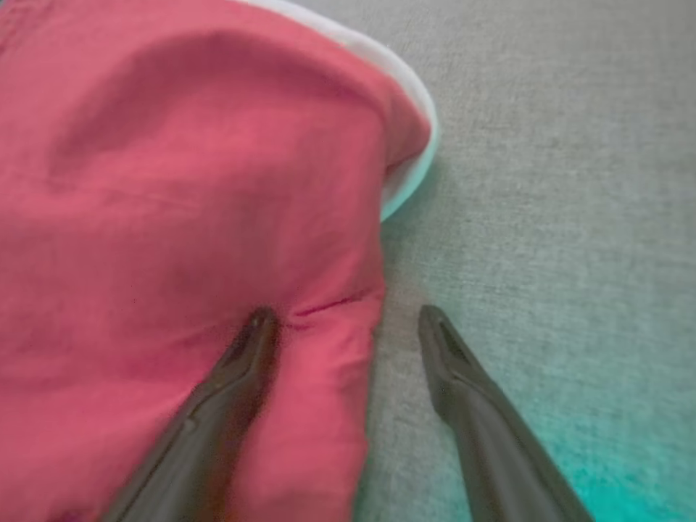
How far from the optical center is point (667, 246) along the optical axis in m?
0.09

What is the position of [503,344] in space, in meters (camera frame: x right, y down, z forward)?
(0.038, 0.021, 0.087)

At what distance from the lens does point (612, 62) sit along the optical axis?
0.12 m

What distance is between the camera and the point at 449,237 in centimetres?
10.5

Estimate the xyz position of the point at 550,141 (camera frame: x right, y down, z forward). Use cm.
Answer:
(6.2, -3.6, 11.2)

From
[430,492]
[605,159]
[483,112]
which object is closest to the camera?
[430,492]

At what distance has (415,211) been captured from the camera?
112mm

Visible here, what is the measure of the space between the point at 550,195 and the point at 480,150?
0.03 m

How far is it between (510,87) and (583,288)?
0.256 ft

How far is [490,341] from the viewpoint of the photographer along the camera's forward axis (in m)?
0.09

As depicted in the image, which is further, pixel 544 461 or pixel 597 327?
pixel 597 327

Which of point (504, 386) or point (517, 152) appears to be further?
point (517, 152)

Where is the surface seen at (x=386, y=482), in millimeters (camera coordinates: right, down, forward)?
(9, 52, 80)

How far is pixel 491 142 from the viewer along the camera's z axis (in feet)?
0.39

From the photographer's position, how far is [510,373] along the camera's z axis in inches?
3.27

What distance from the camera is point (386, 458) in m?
0.08

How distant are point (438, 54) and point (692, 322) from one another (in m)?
0.13

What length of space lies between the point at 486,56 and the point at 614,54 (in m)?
0.04

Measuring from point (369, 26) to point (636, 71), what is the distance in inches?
4.47

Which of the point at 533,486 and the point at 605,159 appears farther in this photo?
the point at 605,159

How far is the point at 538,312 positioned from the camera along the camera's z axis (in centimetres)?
8.8

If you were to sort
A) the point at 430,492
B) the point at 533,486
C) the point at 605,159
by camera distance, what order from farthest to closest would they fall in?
the point at 605,159 → the point at 430,492 → the point at 533,486

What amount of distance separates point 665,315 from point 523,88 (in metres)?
0.09
